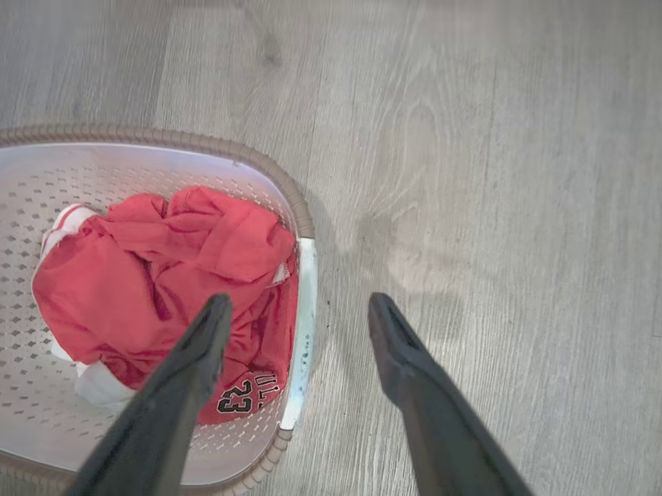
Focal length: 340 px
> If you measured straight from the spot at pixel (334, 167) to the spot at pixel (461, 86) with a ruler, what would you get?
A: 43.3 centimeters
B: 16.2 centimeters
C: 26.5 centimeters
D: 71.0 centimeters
B: 16.2 centimeters
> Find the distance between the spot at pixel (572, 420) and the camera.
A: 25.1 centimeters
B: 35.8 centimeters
B: 35.8 centimeters
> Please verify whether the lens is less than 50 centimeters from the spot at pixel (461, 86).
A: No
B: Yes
B: Yes
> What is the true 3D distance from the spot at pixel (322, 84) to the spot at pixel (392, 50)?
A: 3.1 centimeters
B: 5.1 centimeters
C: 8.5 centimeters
C: 8.5 centimeters
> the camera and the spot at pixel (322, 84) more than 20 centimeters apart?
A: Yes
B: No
A: Yes
